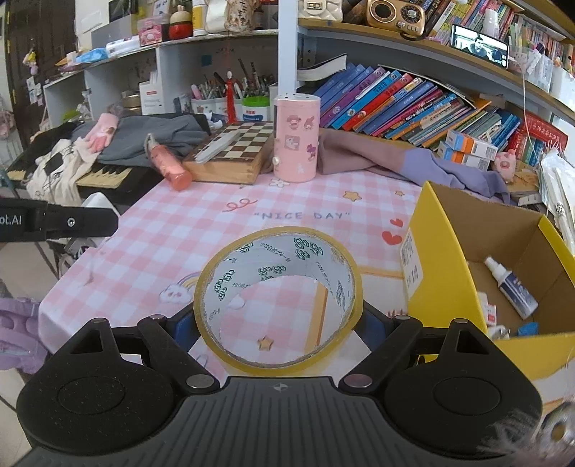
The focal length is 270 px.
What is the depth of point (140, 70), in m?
0.84
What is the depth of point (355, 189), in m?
0.48
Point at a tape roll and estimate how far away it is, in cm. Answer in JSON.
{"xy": [278, 252], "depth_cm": 13.9}
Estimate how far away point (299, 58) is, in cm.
60.1
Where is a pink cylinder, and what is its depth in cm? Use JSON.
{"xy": [298, 111], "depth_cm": 40.7}
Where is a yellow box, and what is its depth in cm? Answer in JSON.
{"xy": [462, 221], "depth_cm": 29.8}
